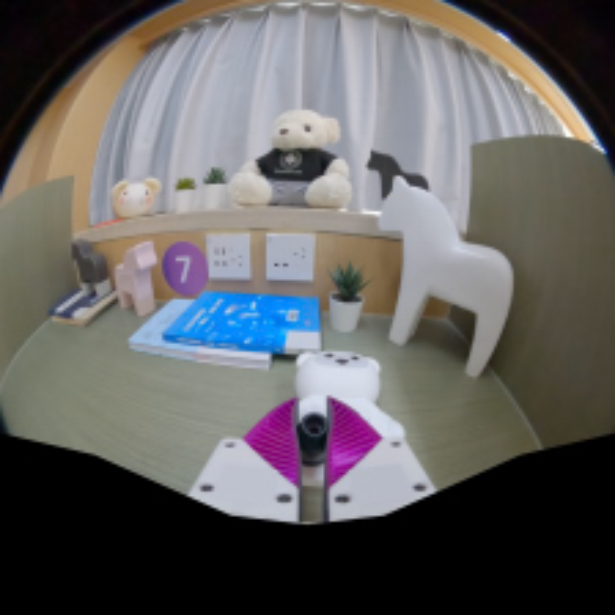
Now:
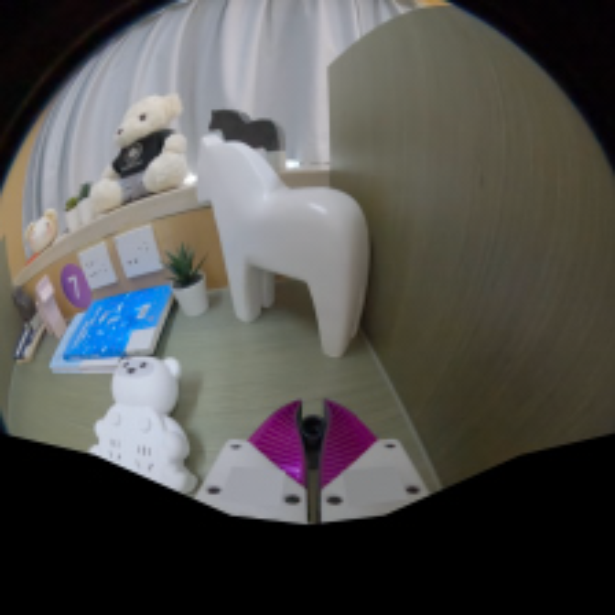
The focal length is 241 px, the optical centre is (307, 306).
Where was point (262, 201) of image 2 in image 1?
[455, 247]
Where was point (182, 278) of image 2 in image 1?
[346, 294]
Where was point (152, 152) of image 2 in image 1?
[315, 167]
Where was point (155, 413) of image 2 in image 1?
[371, 403]
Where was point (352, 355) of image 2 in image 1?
[484, 377]
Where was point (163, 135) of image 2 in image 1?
[324, 155]
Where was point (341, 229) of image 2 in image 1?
[508, 280]
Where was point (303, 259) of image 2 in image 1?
[480, 296]
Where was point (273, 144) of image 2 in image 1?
hidden
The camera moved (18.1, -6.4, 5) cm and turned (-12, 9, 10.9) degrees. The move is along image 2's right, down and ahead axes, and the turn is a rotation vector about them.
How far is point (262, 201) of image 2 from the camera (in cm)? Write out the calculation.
In image 1: (455, 247)
Lens distortion: too large to triangulate
Estimated depth ≈ 22.6 cm
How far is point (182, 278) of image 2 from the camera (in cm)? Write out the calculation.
In image 1: (346, 294)
Lens distortion: too large to triangulate
Estimated depth ≈ 33.5 cm
